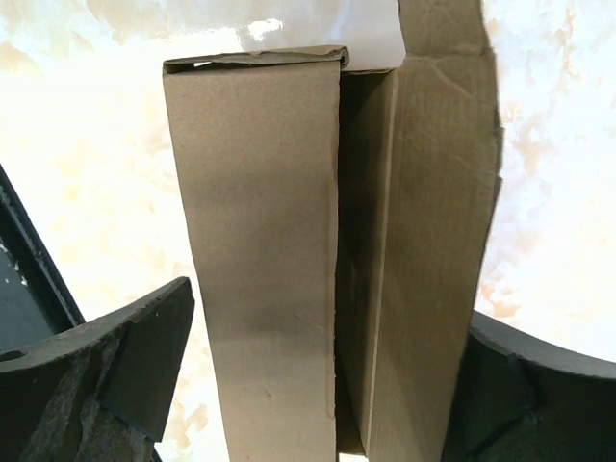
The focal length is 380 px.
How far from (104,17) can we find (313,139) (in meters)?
0.137

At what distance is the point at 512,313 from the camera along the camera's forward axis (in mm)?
267

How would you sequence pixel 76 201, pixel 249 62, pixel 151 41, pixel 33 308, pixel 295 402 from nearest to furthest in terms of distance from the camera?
1. pixel 249 62
2. pixel 295 402
3. pixel 151 41
4. pixel 76 201
5. pixel 33 308

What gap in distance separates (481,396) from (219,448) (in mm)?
277

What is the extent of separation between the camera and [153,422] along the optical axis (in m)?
0.110

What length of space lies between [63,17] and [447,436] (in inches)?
8.89

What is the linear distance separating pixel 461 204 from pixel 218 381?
11.7 cm

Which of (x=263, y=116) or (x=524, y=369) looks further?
(x=263, y=116)

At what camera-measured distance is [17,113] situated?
185 millimetres

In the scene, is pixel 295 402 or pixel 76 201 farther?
pixel 76 201

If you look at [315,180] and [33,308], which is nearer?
[315,180]

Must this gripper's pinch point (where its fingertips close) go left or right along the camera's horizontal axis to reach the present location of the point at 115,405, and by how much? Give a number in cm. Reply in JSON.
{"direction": "left", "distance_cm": 4.1}

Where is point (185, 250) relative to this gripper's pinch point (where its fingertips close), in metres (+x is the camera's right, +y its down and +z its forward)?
(-0.069, -0.010, 0.076)

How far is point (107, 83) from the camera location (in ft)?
0.600

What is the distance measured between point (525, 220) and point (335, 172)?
18.0 cm

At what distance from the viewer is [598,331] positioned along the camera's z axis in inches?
11.09

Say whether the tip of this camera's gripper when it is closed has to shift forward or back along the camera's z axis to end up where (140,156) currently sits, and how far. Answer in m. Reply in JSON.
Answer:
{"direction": "forward", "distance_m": 0.050}

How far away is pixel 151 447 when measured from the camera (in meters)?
0.109

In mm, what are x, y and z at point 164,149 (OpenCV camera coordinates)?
(-76, -45, 199)

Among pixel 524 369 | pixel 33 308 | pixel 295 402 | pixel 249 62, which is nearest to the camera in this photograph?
pixel 524 369

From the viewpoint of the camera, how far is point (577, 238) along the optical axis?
24.4cm

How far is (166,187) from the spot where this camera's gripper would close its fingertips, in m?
0.105

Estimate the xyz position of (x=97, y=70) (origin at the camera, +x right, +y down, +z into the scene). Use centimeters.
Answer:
(-10.2, -7.9, 18.0)

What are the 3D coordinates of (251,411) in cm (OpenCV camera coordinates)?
(-2.3, 7.4, 15.6)

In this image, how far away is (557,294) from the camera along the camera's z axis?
10.35 inches

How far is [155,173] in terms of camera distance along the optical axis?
0.204 metres

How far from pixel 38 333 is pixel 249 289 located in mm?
193
